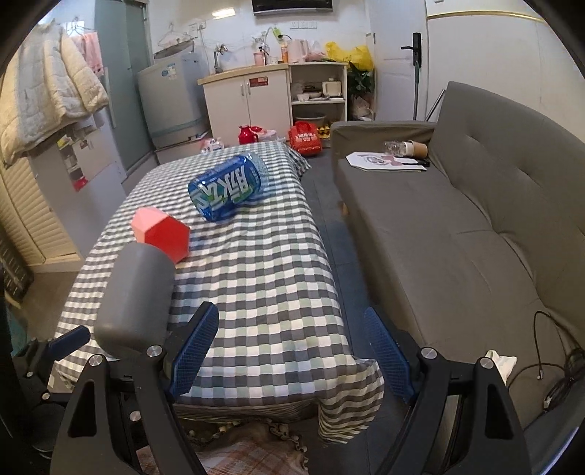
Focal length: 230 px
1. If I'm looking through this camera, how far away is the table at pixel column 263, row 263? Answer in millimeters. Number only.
245
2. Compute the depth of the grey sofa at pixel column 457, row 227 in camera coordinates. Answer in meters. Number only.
0.566
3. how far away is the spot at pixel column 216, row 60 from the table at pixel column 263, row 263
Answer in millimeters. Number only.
2283
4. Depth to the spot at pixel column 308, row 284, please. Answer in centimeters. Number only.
21.6
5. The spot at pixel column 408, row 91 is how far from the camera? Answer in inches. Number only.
45.1
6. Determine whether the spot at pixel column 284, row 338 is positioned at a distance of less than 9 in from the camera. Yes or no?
Yes
